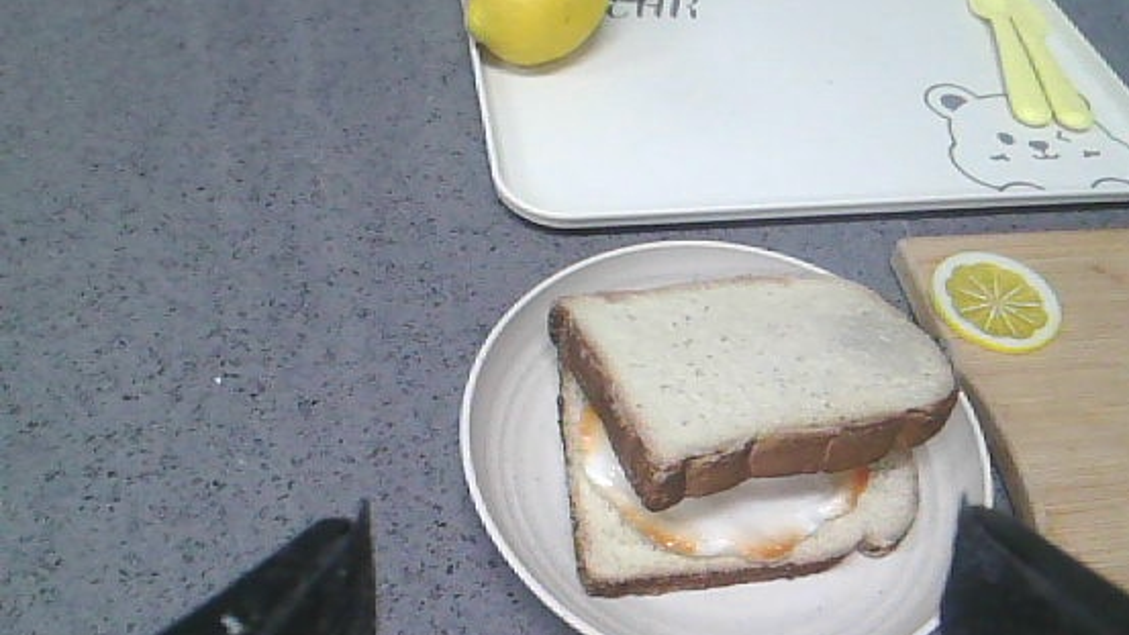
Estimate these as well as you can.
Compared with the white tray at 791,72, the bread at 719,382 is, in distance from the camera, closer.
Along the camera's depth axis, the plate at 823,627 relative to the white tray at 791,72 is closer.
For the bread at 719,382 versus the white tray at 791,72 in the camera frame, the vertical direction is down.
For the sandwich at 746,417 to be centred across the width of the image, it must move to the left.
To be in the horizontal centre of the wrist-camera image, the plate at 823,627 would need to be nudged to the left.
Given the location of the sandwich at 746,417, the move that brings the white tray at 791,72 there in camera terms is 1.9 in left, 7.1 in down and 9.5 in back.
